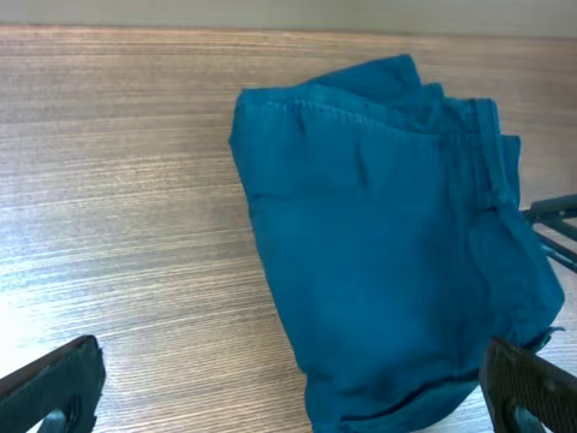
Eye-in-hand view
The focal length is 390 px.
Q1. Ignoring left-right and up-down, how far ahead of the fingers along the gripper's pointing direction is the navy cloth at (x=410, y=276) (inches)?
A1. 7.9

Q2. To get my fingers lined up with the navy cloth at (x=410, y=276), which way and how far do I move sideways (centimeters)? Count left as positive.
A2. -9.6

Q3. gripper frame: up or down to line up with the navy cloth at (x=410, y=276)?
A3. down

